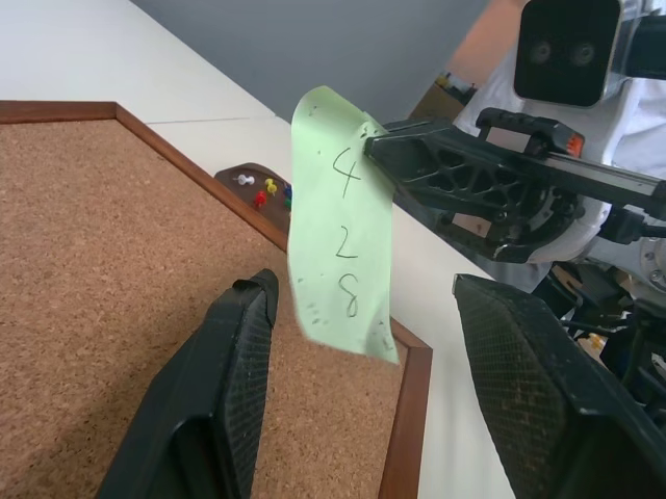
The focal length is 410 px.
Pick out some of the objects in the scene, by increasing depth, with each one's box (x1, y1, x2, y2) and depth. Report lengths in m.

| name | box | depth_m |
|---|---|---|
| cork board | [0, 120, 403, 498] | 0.184 |
| red push pin | [254, 190, 267, 209] | 0.311 |
| brown tray | [214, 163, 290, 235] | 0.319 |

